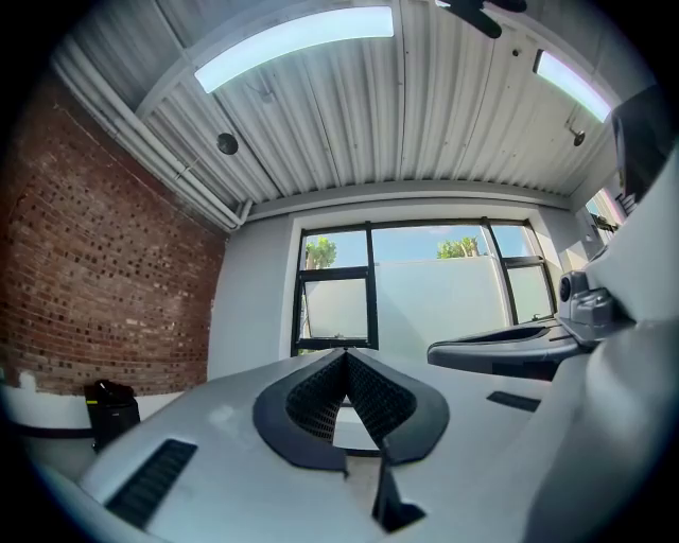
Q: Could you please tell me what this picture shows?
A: It is a wide fisheye view from a gripper's camera, looking up past the gripper's grey body and dark jaws at a room with a corrugated ceiling, a brick wall and a large window.
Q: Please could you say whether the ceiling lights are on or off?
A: They are on.
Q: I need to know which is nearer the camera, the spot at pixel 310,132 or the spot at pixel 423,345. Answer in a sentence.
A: When the spot at pixel 310,132 and the spot at pixel 423,345 are compared by distance to the camera, the closer is the spot at pixel 310,132.
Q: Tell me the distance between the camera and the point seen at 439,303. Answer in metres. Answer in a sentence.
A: The estimated depth of the point seen at 439,303 from the camera is 1.62 m.
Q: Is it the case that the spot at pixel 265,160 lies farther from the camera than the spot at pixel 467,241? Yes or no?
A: No
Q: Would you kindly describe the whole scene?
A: The view is of an indoor room with a pale corrugated ceiling, long light fittings, a red-brown brick wall on the left and a dark-framed window in the middle. The grey body and dark jaws of a gripper fill the lower part of the view, with more grey and black equipment on the right. Some greenery and blue sky can be seen through the upper part of the window.
